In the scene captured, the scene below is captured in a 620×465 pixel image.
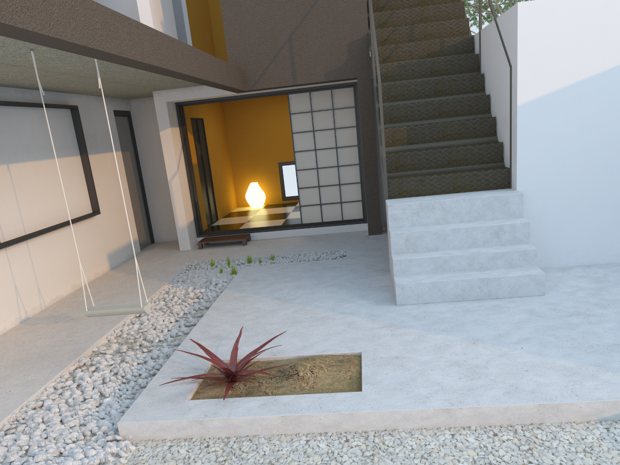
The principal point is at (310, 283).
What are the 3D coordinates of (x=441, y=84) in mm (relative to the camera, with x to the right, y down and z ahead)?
(1378, -2088, 5620)

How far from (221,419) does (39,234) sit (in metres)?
3.55

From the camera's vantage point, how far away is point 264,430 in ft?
9.46

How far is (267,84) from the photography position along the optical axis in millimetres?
6680

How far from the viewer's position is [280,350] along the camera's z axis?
3694mm

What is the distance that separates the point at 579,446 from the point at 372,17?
14.5 feet

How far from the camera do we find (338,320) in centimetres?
414

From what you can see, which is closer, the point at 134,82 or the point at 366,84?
the point at 134,82

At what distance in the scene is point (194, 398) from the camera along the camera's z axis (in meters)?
3.19

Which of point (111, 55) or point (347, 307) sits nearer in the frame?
point (111, 55)

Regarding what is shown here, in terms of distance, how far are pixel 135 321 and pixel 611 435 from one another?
3.86 meters

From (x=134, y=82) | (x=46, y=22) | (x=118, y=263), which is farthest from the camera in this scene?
(x=118, y=263)

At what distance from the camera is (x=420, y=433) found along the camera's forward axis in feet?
9.01

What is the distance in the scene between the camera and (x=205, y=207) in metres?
8.64

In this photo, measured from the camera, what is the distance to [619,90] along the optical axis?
4.43 metres

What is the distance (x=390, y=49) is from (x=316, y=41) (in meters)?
1.01

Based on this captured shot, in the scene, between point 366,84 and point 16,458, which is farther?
point 366,84

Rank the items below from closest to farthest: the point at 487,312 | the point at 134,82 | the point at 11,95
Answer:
1. the point at 487,312
2. the point at 11,95
3. the point at 134,82

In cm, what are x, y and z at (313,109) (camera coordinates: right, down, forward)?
(5, -242, 747)

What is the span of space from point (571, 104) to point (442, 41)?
2.00 m

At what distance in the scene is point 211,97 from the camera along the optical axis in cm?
720

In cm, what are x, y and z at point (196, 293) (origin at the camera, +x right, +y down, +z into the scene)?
(-118, 11, 555)

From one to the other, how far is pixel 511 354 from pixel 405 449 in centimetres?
106
